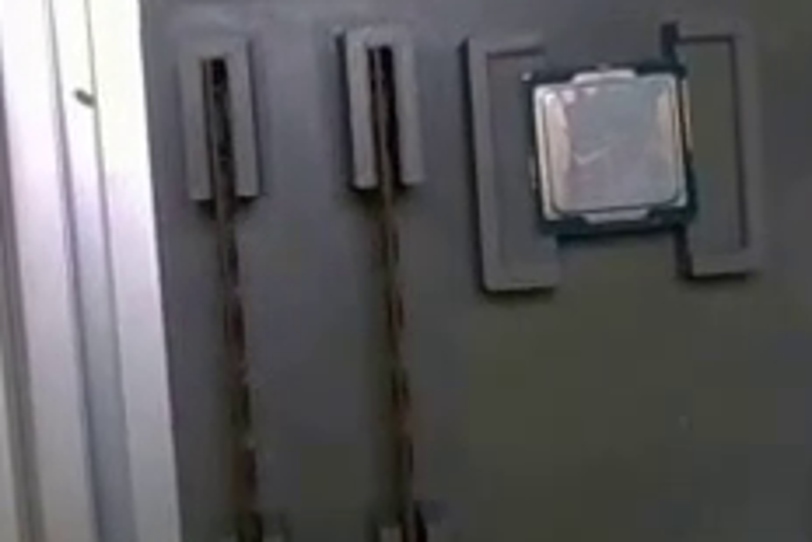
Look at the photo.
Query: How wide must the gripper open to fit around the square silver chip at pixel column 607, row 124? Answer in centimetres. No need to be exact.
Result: 3 cm
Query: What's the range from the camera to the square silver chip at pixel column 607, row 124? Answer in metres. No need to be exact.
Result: 0.31 m
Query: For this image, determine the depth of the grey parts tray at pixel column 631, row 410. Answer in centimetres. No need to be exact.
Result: 32 cm
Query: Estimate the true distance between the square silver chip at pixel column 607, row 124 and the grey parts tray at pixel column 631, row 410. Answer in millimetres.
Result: 68 mm
